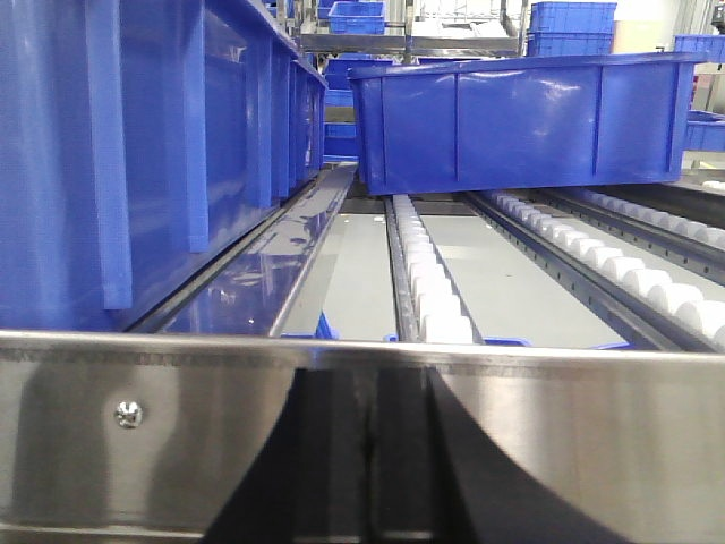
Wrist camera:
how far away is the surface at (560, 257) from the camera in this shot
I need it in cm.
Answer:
47.0 centimetres
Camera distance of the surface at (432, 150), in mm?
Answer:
761 millimetres
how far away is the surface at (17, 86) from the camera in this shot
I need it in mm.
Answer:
167 millimetres
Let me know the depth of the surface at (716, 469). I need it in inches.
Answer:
6.8 inches
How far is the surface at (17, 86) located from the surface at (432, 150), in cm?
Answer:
63.3 centimetres
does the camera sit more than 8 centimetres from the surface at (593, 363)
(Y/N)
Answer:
Y
